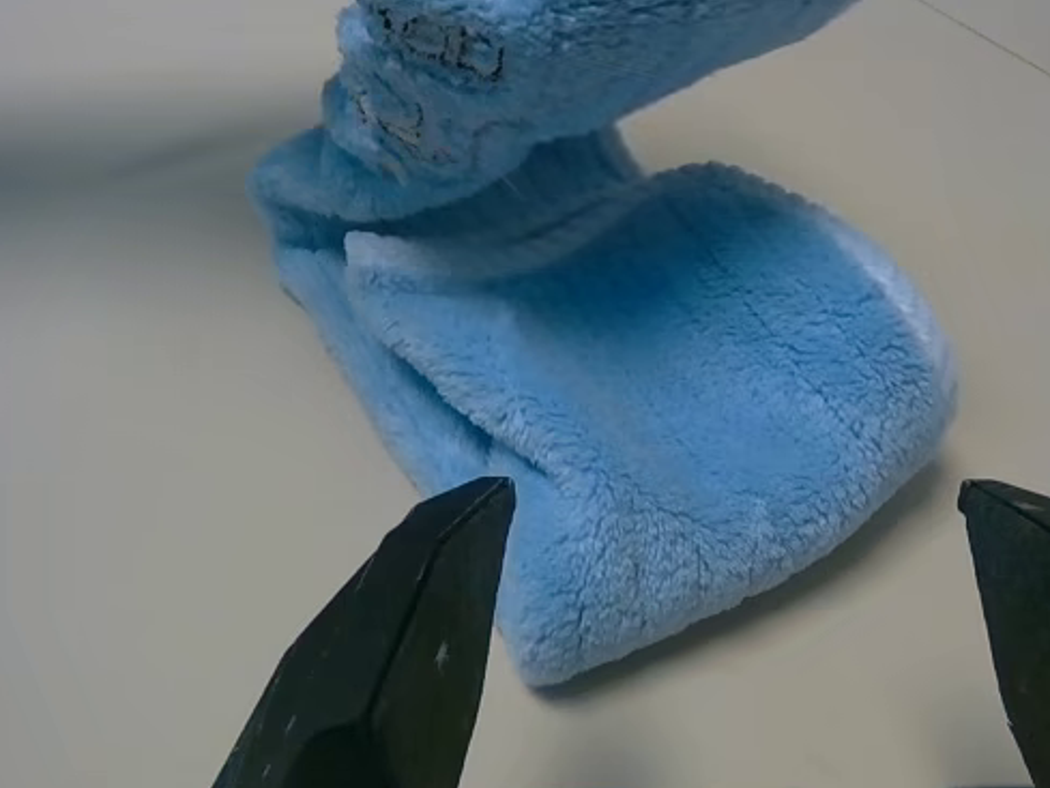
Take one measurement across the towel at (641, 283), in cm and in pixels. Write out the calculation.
Physical size ≈ 14.6 cm
Endpoints: (317, 325), (881, 252)
Size in pixels = √((881 − 317)² + (325 − 252)²) = 569 px
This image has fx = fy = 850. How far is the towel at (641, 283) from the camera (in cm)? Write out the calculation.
Depth = focal length × physical size ÷ size in pixels = 850 × 14.6 ÷ 569 = 21.8 cm
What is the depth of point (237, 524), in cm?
18.3
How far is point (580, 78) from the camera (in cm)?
17.3
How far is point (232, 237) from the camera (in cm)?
24.6
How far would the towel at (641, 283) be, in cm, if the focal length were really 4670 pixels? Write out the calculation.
Depth = focal length × physical size ÷ size in pixels = 4670 × 14.6 ÷ 569 = 119.8 cm
